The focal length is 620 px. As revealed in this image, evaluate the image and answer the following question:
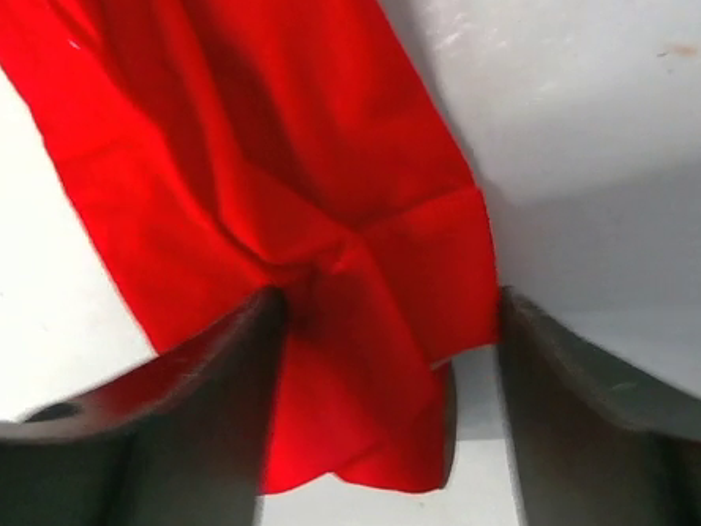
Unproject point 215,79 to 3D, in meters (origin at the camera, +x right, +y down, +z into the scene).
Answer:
(-0.030, -0.041, 0.139)

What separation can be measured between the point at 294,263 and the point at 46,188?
0.405ft

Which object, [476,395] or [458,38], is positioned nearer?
[458,38]

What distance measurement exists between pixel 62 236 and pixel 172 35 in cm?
11.5

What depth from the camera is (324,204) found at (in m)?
0.14

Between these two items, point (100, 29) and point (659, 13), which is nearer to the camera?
point (659, 13)

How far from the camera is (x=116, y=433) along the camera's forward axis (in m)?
0.07

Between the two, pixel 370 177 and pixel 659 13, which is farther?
pixel 370 177

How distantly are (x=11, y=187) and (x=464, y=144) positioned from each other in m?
0.17

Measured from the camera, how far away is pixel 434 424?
0.495 feet

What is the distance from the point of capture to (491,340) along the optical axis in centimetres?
14.5

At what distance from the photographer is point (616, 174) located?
0.410 feet

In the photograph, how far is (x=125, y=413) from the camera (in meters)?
0.08

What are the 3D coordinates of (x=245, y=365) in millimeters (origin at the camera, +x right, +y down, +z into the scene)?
(-19, 18, 114)

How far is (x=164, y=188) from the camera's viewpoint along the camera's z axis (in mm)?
151

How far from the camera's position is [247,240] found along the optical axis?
13.9 cm

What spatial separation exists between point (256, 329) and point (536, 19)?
84mm

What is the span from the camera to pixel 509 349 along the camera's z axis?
0.13m

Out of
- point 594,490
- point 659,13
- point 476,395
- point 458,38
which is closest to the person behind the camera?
point 594,490

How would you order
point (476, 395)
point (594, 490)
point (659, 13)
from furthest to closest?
point (476, 395) → point (659, 13) → point (594, 490)

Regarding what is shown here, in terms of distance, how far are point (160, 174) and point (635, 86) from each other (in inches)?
4.19

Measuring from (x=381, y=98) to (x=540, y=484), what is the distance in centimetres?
8.2

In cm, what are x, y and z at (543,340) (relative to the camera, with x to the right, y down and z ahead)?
(3.3, 1.3, 10.4)
